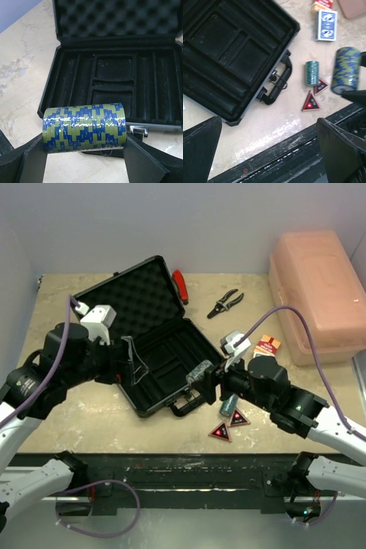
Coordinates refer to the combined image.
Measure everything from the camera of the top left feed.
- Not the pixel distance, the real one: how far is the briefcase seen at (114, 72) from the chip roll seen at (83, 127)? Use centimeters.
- 32.2 cm
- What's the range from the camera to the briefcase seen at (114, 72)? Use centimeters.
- 43.4 cm
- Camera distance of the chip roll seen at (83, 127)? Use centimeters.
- 12.8 cm
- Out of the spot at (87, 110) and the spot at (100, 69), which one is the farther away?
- the spot at (100, 69)
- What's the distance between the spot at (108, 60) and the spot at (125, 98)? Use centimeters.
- 12.3 cm
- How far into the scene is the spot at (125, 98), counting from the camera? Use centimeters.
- 39.2 cm
